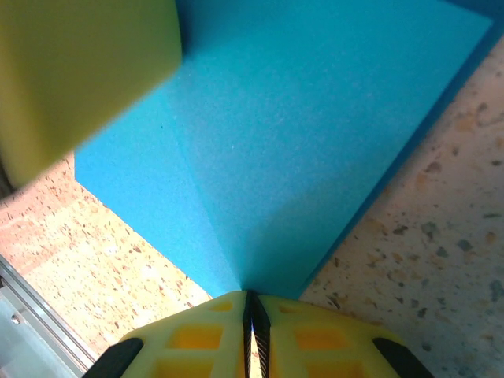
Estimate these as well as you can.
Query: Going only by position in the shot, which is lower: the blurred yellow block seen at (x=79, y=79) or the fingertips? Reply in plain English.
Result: The fingertips are lower in the shot.
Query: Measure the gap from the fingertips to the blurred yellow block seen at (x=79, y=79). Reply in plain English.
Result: About 0.076 m from the blurred yellow block seen at (x=79, y=79).
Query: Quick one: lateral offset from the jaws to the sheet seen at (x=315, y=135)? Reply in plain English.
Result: That's 0.011 m right.
